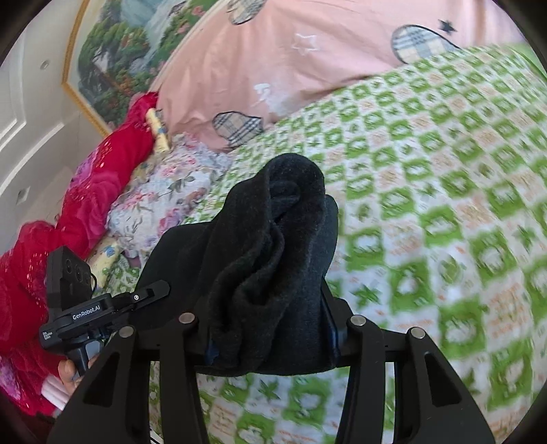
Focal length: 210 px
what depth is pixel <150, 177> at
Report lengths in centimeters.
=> That's 57.2 cm.
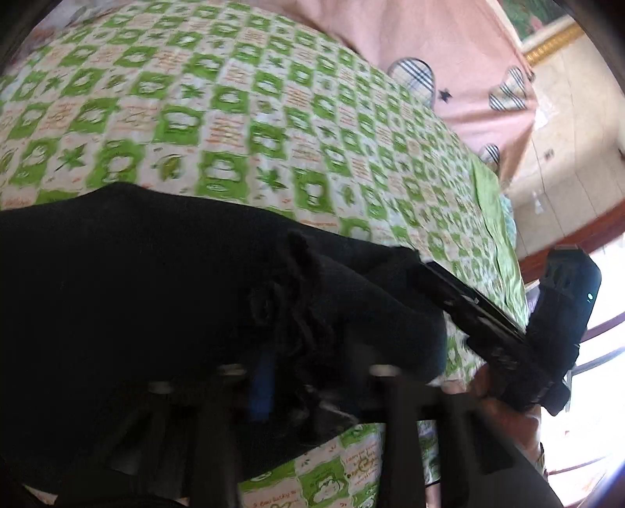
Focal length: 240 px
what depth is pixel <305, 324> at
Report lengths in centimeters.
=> That's 11.4 cm.
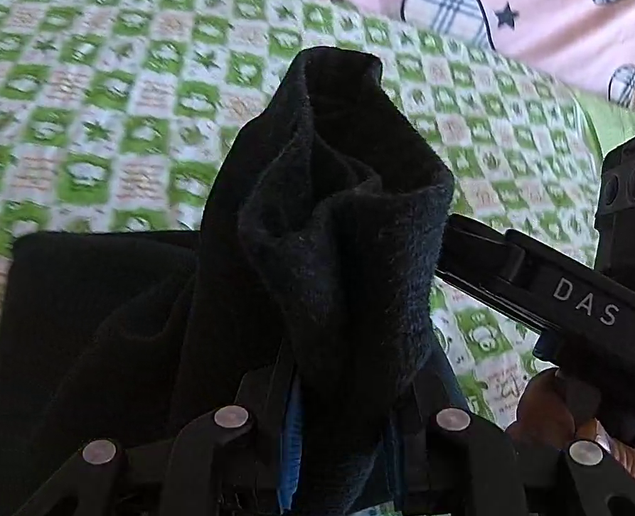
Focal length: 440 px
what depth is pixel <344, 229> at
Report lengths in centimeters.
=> That's 9.1 cm.
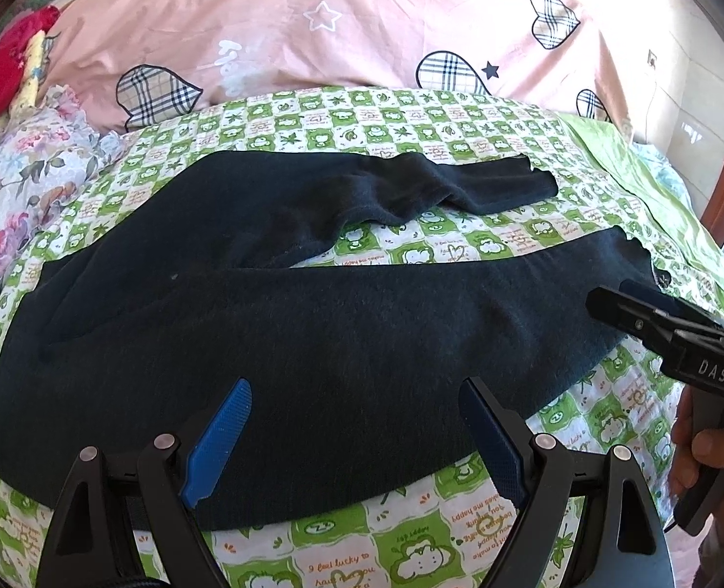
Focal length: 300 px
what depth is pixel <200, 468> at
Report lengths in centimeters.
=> That's 6.4 cm.
